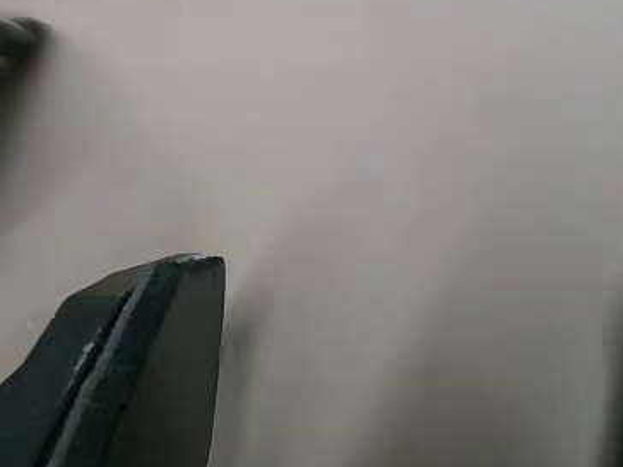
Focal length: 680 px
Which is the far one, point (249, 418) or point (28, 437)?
It would be point (249, 418).
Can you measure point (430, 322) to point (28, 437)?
Best guess: 71 millimeters.
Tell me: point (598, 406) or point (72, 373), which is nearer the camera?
It's point (72, 373).
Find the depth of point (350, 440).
Close to 103 millimeters.
